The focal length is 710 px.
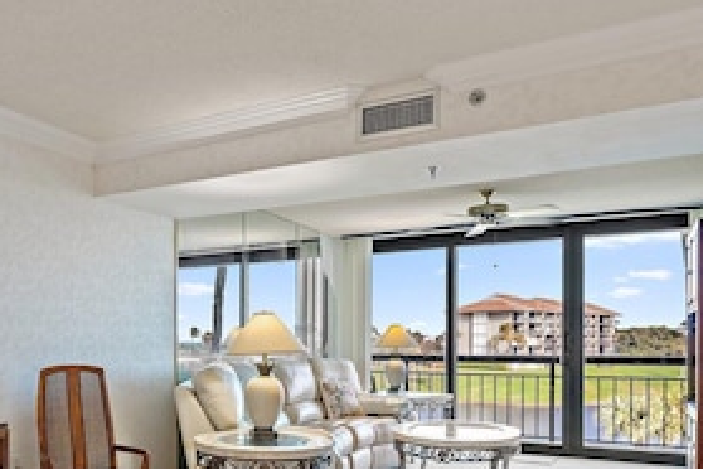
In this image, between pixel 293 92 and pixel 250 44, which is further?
pixel 293 92

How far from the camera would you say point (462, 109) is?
375 centimetres

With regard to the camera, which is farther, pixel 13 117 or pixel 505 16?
pixel 13 117

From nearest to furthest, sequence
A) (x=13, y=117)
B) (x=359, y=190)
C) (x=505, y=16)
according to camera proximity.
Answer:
(x=505, y=16), (x=13, y=117), (x=359, y=190)

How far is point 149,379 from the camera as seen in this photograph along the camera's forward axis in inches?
199

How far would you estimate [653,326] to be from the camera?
793 centimetres

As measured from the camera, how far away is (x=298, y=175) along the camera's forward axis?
4286mm

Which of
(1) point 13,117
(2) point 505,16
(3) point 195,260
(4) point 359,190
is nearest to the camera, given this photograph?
(2) point 505,16

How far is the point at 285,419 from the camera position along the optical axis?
5661mm

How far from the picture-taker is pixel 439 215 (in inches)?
296

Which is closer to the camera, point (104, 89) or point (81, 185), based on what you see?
point (104, 89)

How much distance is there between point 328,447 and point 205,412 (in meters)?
1.22

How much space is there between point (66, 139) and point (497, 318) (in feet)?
17.7

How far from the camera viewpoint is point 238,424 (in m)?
4.81

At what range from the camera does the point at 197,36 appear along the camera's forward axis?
312 centimetres

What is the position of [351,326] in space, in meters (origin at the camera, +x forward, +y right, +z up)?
(8.44, -0.05, -1.08)

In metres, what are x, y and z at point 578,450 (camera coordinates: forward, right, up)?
(7.76, 2.21, -2.23)

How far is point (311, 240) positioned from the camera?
7.75 m

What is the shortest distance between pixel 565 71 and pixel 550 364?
508cm

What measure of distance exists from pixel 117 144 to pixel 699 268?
4.03 m

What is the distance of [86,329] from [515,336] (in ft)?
16.9

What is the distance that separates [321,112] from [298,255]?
351 centimetres

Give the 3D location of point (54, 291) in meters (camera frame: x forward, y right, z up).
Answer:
(4.14, -1.85, -0.34)
